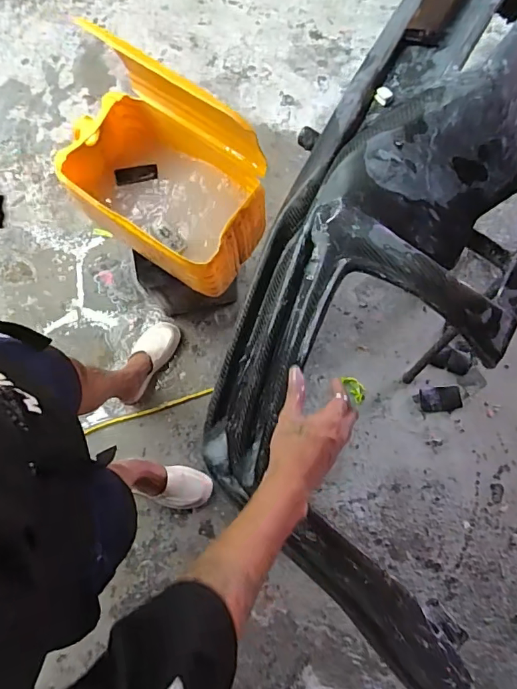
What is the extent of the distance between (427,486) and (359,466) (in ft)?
0.68

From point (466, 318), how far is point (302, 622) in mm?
1051

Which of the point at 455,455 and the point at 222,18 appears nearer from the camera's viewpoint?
the point at 455,455

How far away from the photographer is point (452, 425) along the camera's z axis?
1385mm

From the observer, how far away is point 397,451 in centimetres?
135.4

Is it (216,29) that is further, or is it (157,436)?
(216,29)

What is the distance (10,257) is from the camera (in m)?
1.44

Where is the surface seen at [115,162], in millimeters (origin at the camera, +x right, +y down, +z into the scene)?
(-318, -404, 1038)

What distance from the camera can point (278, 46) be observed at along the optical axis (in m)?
1.59

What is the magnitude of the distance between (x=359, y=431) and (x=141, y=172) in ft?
2.97

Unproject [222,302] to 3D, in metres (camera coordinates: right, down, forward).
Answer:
(-0.107, -0.127, 1.408)

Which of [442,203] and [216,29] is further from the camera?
[216,29]

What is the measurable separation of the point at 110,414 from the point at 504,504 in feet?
3.79

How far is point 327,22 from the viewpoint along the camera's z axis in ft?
5.26

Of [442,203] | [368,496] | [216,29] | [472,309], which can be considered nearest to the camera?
[472,309]

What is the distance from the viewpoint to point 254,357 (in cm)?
62.0

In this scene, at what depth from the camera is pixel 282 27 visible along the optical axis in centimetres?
161.0

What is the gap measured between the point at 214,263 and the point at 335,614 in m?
0.99

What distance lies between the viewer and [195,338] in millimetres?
1396

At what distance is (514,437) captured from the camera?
1367mm

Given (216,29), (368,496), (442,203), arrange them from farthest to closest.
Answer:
1. (216,29)
2. (368,496)
3. (442,203)

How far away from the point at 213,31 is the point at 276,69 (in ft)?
0.87

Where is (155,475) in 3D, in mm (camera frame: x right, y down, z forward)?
(-273, 347, 1238)
